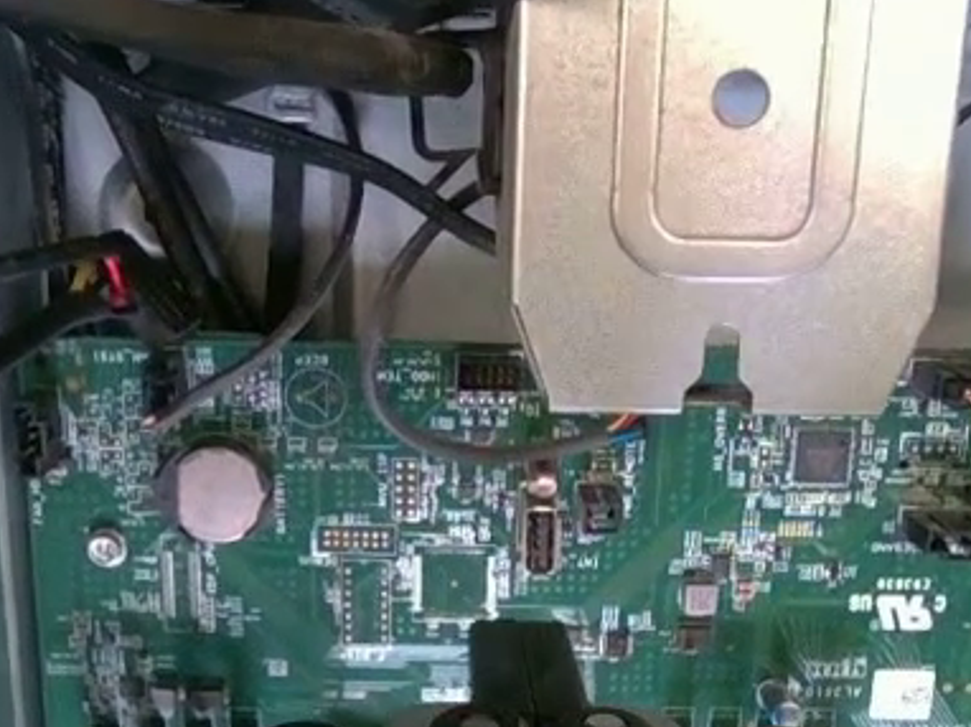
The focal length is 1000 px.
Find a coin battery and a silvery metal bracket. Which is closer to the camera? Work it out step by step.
Coin battery: pixel (219, 491), depth ~ 19.9 cm
Silvery metal bracket: pixel (728, 80), depth ~ 10.7 cm
Compare the depths: 10.7 < 19.9
Closer to the camera: silvery metal bracket
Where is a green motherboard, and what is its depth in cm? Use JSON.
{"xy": [819, 509], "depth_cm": 20.3}
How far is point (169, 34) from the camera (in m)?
0.100
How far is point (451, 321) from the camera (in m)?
0.208
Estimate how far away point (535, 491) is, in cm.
19.1
